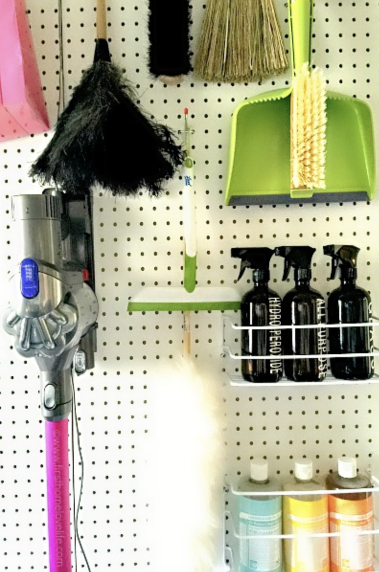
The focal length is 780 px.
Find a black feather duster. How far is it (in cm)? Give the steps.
Location: (107, 138)
Edges: (81, 80), (133, 193)
Size in the image = √((133 - 81)² + (193 - 80)²) = 124 px
True size ≈ 20.6 cm
Distance from the camera = focal length · true size / size in the image = 780 · 20.6 / 124 = 129.6 cm
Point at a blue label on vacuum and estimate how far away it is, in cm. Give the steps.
Location: (29, 278)
Edges: (28, 258), (30, 297)
Size in the image = √((30 - 28)² + (297 - 258)²) = 39 px
True size ≈ 6.2 cm
Distance from the camera = focal length · true size / size in the image = 780 · 6.2 / 39 = 124.0 cm
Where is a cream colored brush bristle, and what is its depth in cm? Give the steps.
Location: (308, 129)
Edges: (307, 63), (308, 188)
Size in the image = √((308 - 307)² + (188 - 63)²) = 125 px
True size ≈ 21.0 cm
Distance from the camera = focal length · true size / size in the image = 780 · 21.0 / 125 = 131.0 cm
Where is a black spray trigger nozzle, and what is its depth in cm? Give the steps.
Location: (341, 257)
Edges: (323, 250), (356, 263)
Size in the image = √((356 - 323)² + (263 - 250)²) = 35 px
True size ≈ 6.1 cm
Distance from the camera = focal length · true size / size in the image = 780 · 6.1 / 35 = 135.9 cm
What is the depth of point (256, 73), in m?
1.39
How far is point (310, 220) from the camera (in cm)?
142.7
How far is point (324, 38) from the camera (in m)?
1.41
